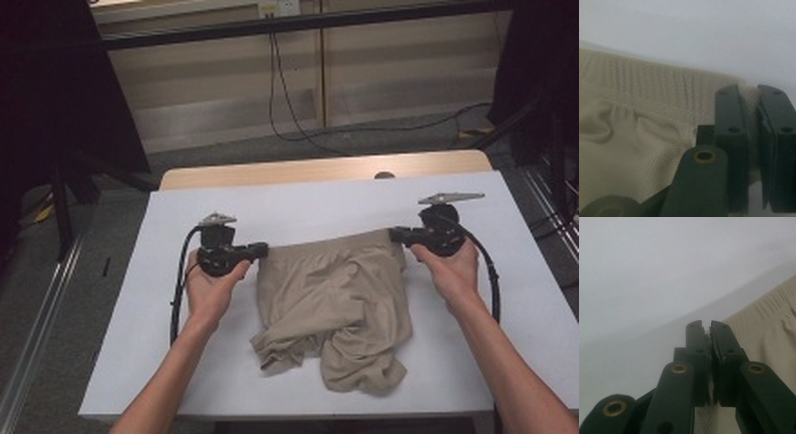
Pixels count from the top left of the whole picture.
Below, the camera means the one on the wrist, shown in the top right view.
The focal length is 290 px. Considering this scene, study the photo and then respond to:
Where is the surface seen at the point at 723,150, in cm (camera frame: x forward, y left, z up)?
(7.7, -1.0, -1.1)

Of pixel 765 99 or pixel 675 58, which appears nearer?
pixel 765 99

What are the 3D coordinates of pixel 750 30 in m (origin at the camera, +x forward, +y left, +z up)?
(0.205, -0.046, 0.056)

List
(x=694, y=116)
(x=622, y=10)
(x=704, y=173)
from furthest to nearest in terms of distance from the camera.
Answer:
1. (x=622, y=10)
2. (x=694, y=116)
3. (x=704, y=173)

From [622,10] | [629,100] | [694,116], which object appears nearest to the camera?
[694,116]

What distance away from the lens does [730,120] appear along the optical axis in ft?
0.272

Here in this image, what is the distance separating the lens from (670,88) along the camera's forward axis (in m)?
0.157

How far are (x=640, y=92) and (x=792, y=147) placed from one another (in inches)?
4.45

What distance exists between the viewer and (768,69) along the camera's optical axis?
182 mm

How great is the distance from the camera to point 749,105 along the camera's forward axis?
9.8 centimetres

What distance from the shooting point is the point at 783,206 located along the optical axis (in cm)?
7.8

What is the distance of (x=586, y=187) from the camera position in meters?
0.166

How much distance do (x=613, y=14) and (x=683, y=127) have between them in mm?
162

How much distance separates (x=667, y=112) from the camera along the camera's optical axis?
0.164 meters

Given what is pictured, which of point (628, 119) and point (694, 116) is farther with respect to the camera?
point (628, 119)

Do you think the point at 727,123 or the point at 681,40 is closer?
the point at 727,123

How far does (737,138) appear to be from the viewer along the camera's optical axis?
0.251 ft

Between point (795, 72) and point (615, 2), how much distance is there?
18.8 cm

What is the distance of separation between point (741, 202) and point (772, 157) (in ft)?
0.048

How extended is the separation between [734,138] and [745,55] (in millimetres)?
128

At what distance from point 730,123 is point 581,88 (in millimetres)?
140

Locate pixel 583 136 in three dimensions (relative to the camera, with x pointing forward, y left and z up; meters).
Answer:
(0.184, 0.061, -0.017)

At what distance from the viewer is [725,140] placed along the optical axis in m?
0.077
